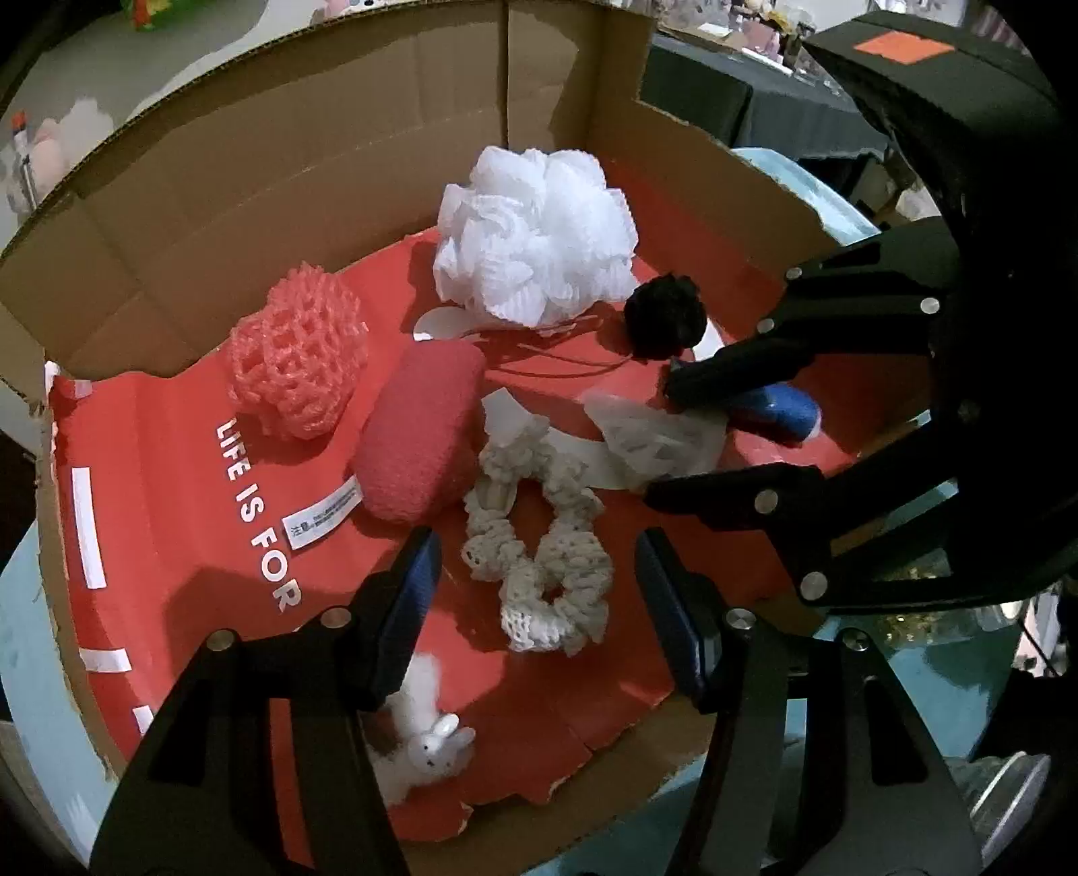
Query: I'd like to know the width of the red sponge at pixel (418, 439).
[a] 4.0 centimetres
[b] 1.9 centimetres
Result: [a] 4.0 centimetres
